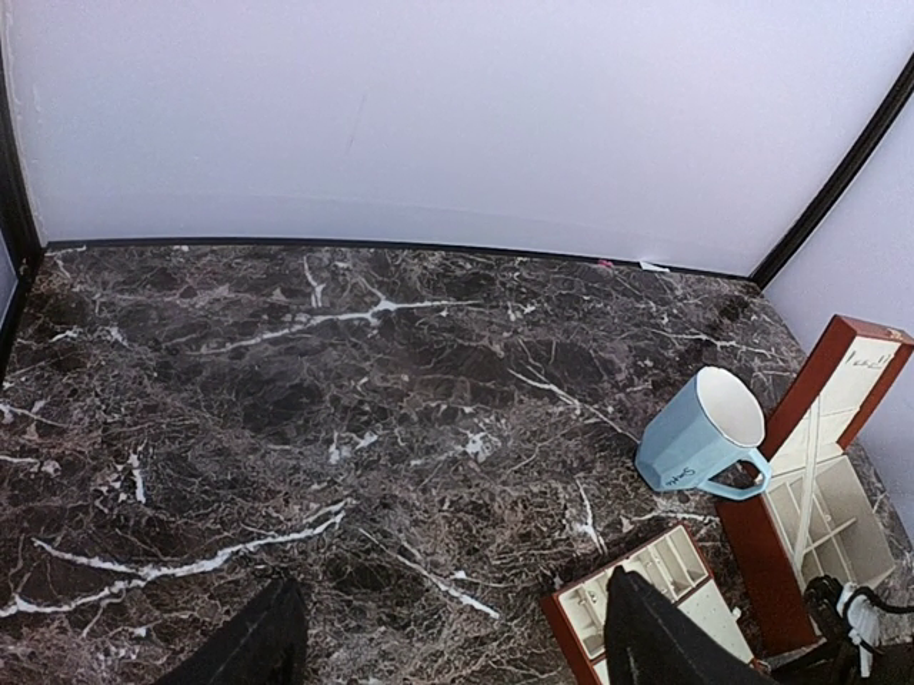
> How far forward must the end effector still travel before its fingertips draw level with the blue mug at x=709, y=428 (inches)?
9 in
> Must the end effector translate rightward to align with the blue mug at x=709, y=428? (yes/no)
Yes
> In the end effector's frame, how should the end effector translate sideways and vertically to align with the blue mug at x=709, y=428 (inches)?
8 in to the right, 4 in down
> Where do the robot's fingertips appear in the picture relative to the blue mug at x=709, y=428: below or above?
Below
